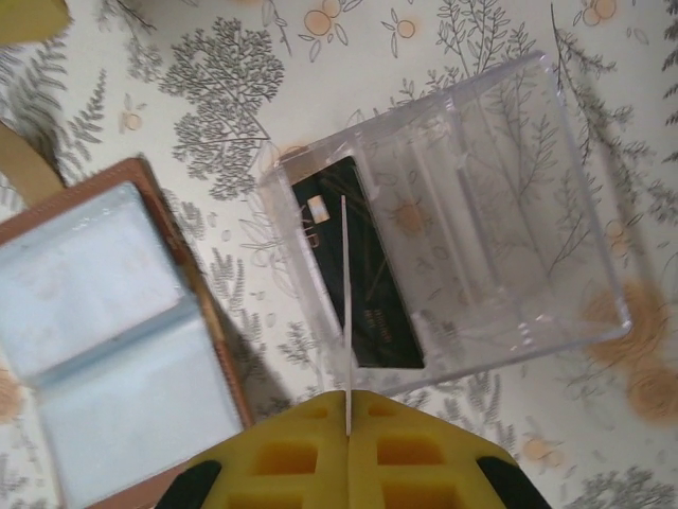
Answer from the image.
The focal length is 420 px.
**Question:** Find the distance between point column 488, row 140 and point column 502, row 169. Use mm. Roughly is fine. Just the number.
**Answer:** 15

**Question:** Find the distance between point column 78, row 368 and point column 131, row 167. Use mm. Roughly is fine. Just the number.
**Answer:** 103

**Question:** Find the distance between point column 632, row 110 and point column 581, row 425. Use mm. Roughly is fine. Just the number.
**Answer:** 160

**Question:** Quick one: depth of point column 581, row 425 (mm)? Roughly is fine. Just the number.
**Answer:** 213

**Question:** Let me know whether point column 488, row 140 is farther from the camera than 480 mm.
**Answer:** No.

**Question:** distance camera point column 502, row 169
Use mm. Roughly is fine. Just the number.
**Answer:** 201

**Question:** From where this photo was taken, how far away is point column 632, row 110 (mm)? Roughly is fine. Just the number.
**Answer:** 198

